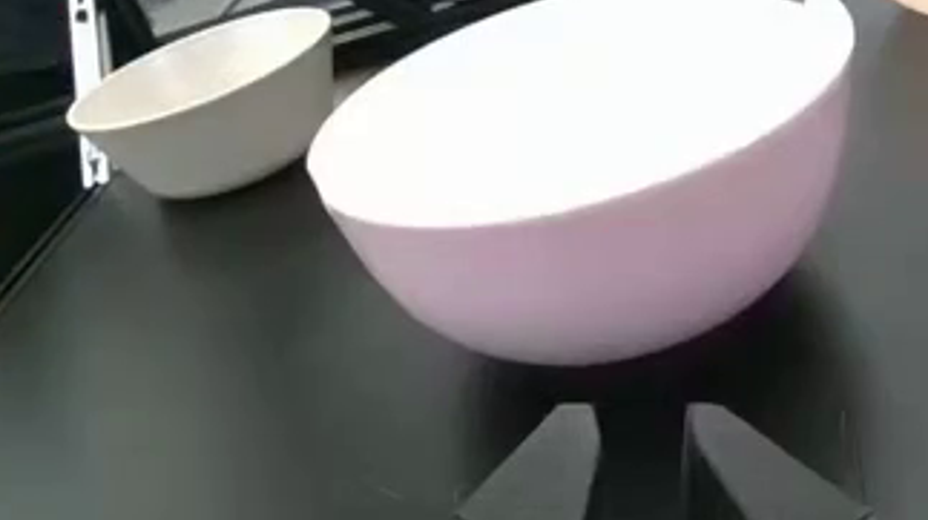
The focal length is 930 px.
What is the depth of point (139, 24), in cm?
73.1
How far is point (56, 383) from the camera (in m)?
0.467
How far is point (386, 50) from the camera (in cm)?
75.9
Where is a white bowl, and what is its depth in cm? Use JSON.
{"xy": [587, 156], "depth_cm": 41.6}
